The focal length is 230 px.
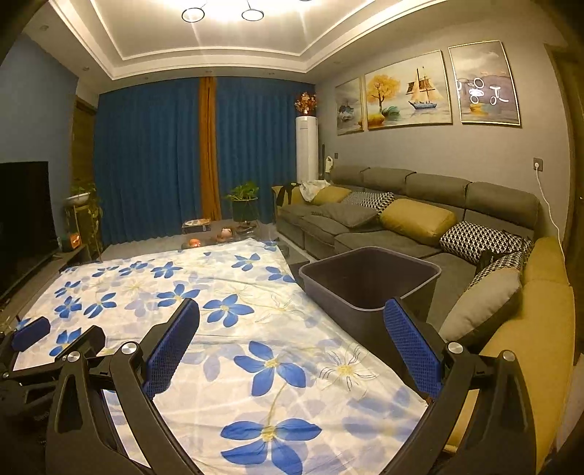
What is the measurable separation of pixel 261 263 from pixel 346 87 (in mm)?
3155

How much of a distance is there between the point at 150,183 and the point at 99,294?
3008mm

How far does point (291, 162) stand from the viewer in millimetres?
3590

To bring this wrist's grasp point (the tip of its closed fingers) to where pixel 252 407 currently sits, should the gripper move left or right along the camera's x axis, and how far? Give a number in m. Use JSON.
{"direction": "left", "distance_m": 0.046}

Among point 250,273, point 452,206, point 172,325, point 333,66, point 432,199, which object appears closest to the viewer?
point 172,325

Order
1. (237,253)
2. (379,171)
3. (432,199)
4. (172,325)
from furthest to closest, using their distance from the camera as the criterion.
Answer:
(379,171)
(432,199)
(237,253)
(172,325)

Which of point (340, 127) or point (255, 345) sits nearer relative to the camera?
point (255, 345)

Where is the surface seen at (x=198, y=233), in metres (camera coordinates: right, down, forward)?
(-0.748, -0.045, 1.734)

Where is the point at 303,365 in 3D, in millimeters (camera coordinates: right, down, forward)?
(19, 179, 285)

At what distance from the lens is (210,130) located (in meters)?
2.964

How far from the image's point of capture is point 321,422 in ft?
0.631

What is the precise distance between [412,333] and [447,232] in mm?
1617

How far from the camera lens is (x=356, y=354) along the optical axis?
0.290 m

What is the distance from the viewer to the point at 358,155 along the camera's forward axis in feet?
9.122

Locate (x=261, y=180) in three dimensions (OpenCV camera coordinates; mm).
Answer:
(-457, -927, 3489)

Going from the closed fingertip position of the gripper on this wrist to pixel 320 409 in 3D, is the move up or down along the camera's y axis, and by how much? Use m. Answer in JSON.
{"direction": "down", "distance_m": 0.166}

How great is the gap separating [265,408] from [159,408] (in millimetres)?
138

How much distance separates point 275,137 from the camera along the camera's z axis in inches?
133.01

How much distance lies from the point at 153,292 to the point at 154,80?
3.553 metres

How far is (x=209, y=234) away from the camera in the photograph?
65.43 inches

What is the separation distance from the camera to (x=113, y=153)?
2412 mm

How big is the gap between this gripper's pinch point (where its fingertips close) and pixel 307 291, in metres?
0.335

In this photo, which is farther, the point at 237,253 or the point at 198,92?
the point at 198,92

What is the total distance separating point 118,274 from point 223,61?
3220 mm

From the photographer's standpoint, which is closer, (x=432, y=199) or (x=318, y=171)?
(x=432, y=199)

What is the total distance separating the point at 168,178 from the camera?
9.520ft

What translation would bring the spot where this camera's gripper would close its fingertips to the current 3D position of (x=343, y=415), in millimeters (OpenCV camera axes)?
(61, 169, 69)
